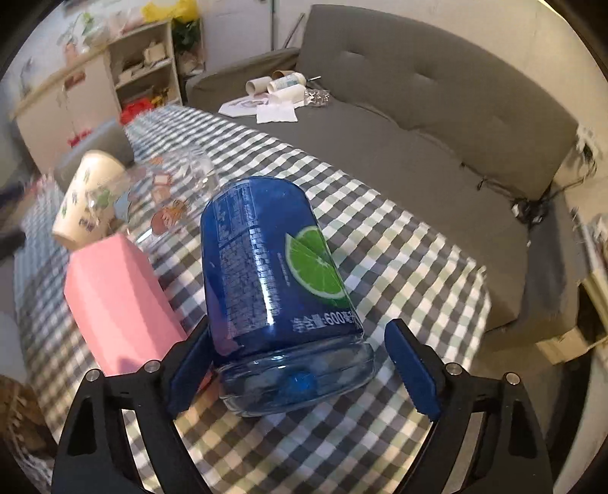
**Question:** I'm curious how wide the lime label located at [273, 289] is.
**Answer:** About 5 centimeters

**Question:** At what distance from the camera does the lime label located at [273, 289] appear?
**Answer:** About 8 centimeters

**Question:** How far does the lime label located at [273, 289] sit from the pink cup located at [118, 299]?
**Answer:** About 8 centimeters

